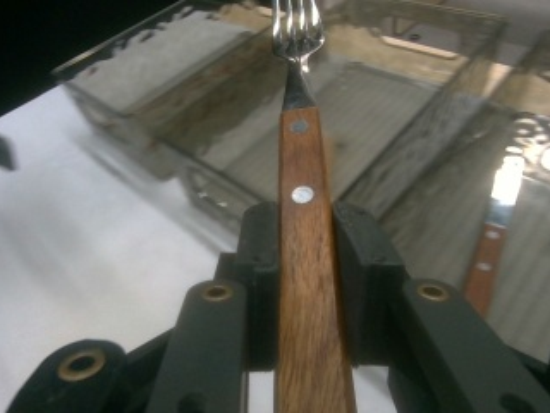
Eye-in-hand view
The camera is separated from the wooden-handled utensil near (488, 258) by 24.1 cm.
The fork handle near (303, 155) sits 9.7 cm from the camera.
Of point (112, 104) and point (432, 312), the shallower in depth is point (432, 312).
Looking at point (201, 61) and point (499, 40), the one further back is point (201, 61).
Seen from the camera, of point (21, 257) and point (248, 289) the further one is point (21, 257).
